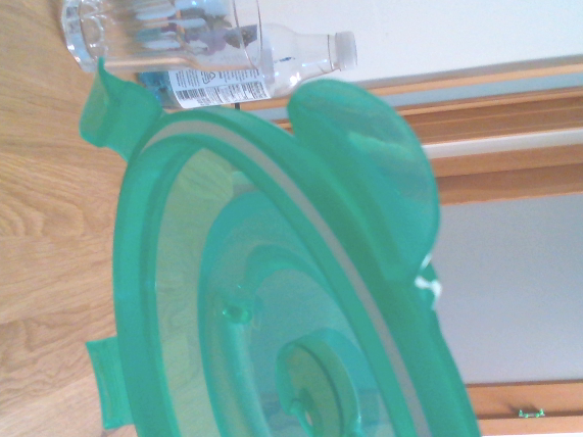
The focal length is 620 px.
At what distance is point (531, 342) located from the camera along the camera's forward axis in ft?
4.995

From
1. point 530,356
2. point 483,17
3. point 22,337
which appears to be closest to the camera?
point 22,337

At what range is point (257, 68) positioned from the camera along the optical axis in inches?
21.52

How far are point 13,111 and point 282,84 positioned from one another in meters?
0.263

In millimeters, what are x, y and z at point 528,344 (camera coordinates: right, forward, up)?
(581, 1526, -310)

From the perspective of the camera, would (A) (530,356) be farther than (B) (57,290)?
Yes

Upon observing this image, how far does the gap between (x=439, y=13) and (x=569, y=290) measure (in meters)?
0.830

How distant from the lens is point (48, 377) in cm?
42.4

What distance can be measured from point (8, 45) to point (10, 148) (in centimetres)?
6.9

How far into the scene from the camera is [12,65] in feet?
1.373

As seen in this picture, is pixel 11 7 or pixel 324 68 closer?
pixel 11 7

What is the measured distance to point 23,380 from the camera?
1.309 ft

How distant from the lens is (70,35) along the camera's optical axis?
18.84 inches

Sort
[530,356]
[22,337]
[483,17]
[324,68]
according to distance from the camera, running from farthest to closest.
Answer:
[530,356] → [483,17] → [324,68] → [22,337]

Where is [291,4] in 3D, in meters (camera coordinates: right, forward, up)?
(0.000, 0.910, 0.314)

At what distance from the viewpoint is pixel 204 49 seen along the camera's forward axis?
496 millimetres

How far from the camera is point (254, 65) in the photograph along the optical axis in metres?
0.538

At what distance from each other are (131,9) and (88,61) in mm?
55

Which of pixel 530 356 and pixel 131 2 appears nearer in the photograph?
pixel 131 2

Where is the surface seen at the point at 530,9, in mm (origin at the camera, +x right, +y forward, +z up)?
(358, 928, 313)

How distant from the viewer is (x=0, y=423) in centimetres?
37.4

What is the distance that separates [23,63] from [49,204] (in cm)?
9.8

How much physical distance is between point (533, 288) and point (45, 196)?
1321 mm
